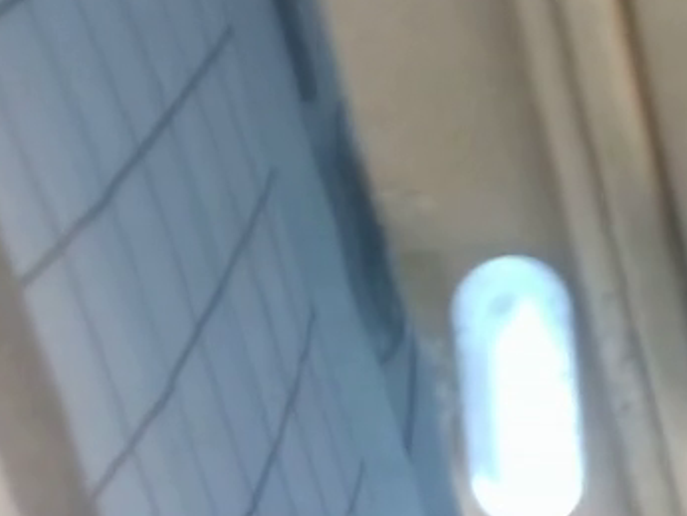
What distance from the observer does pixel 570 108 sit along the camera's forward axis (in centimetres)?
15.8

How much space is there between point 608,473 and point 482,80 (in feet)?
0.19

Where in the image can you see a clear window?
(104, 307)

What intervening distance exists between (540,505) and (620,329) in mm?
28

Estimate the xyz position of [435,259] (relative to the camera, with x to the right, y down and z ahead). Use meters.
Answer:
(0.013, 0.000, 0.170)

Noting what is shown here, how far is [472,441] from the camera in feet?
0.56

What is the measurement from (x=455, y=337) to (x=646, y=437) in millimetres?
30

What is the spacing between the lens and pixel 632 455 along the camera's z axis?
164 mm

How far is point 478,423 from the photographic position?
168mm

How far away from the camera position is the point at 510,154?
0.16 meters

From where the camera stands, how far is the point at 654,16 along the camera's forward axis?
149 millimetres

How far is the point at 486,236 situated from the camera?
167mm

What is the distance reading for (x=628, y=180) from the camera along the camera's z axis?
0.16 metres

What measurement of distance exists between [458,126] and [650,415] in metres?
0.05

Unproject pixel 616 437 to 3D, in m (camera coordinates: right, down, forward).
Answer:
(0.038, 0.025, 0.165)
